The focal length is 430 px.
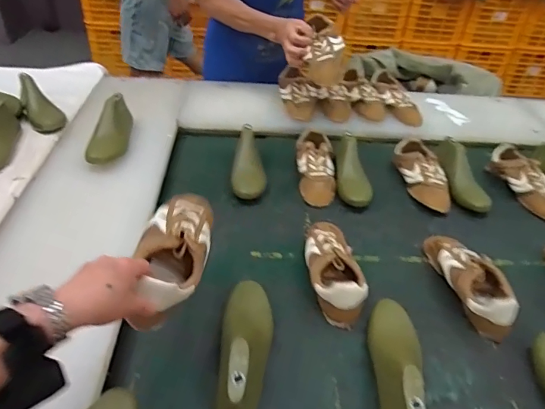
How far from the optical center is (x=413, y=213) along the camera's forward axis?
3.024 feet

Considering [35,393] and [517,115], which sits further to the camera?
[517,115]

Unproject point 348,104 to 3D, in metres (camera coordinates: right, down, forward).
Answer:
(0.206, -0.269, 1.159)

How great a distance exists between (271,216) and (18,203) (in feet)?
1.547

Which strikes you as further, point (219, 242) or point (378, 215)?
point (378, 215)

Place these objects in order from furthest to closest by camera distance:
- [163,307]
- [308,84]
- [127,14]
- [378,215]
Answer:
[127,14] → [308,84] → [378,215] → [163,307]

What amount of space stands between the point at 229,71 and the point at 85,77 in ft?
1.403

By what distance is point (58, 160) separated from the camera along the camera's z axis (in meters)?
0.905

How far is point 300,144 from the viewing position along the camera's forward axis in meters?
1.004

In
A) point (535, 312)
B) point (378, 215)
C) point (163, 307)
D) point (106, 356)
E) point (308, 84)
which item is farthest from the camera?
point (308, 84)

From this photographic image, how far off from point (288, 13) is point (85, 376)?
41.40 inches

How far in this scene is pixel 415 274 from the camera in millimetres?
780

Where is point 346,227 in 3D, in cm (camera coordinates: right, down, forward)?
(15.0, 4.8, 87.4)

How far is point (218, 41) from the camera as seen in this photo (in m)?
1.284

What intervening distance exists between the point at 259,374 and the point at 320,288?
0.164 metres

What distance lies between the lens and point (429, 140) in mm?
1081

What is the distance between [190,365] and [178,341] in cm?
3.9

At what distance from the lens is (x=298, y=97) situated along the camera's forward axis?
1.150 metres

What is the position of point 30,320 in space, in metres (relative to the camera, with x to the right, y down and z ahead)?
(-0.189, 0.091, 0.337)

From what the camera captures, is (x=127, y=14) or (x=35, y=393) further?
(x=127, y=14)

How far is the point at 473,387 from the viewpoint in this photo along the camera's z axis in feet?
2.013

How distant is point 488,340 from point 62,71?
4.064ft

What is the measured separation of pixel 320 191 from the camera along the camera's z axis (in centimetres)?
92.7
